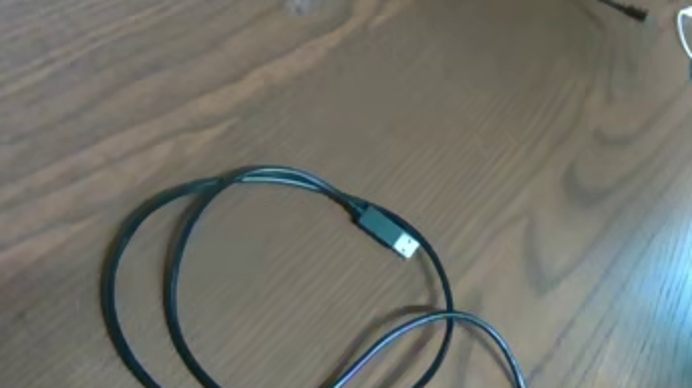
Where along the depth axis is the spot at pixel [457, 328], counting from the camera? 397 millimeters
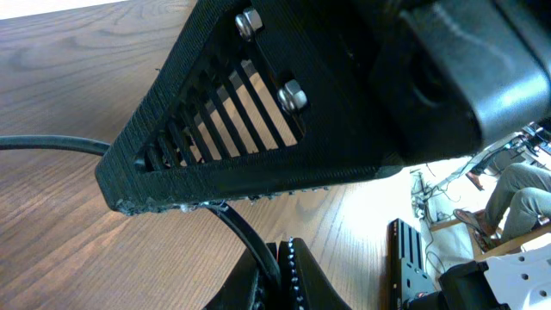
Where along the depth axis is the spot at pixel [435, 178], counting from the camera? 2623 millimeters
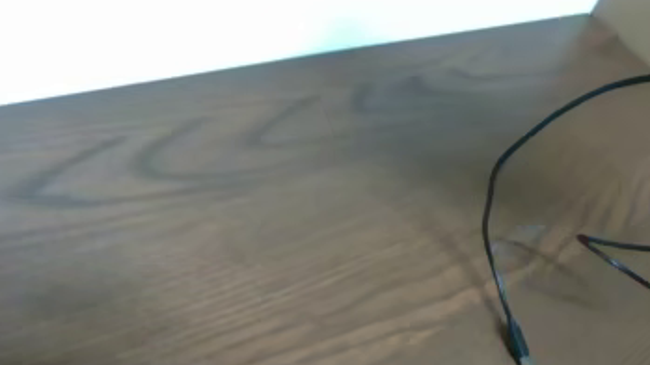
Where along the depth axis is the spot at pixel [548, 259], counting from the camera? 579 millimeters
